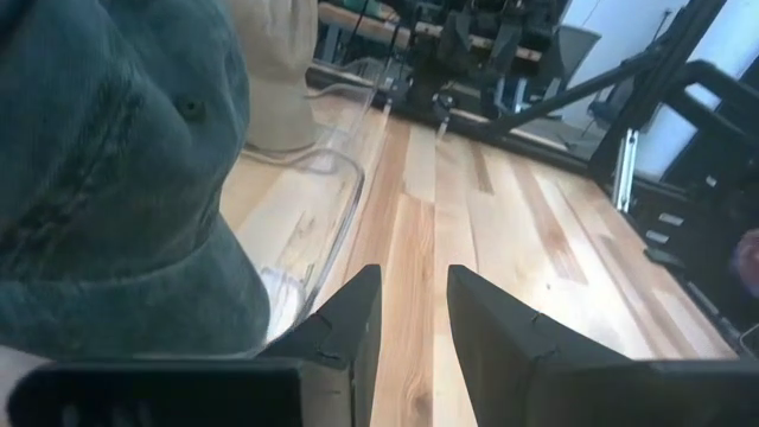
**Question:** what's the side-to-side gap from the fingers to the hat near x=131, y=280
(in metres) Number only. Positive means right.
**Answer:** -0.109

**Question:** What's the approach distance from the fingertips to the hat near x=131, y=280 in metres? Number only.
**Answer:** 0.035

